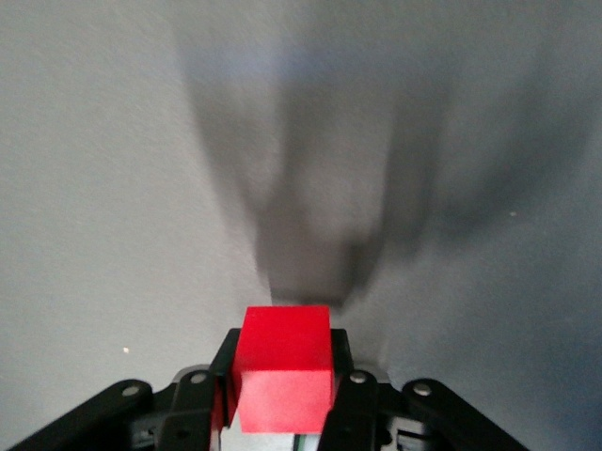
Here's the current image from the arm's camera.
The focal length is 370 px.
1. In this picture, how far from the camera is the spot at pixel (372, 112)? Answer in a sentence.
That's 123 mm.
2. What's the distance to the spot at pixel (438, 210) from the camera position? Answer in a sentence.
The camera is 140 mm from the spot at pixel (438, 210).
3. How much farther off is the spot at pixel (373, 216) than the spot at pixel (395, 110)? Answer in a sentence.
The spot at pixel (373, 216) sits 23 mm further back.
